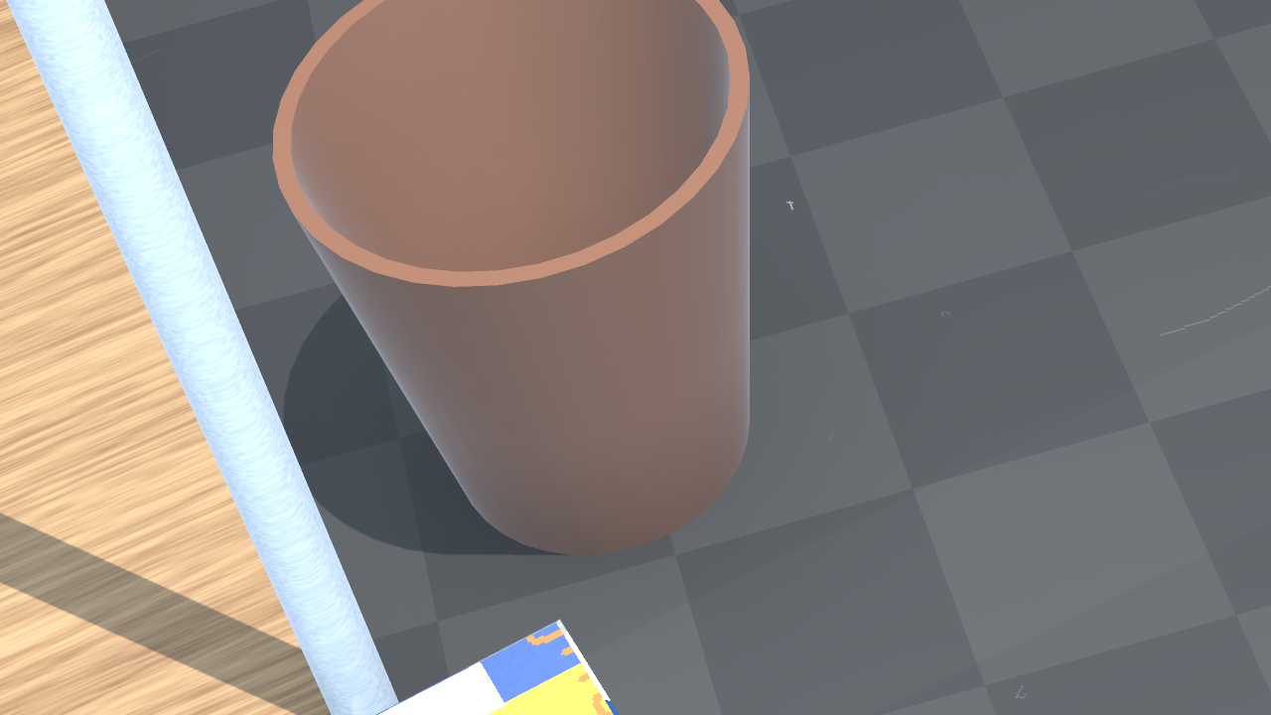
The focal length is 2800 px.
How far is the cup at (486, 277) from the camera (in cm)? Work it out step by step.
Physical span ≈ 6.9 cm
Endpoints: (333, 277), (749, 277)
Span in the image = 749 - 333 = 416 px
Depth = focal length * physical span / span in the image = 2800 * 6.9 / 416 = 46.4 cm
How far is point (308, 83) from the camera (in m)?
0.455
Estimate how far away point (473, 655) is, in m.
0.480
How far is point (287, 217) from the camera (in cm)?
55.6
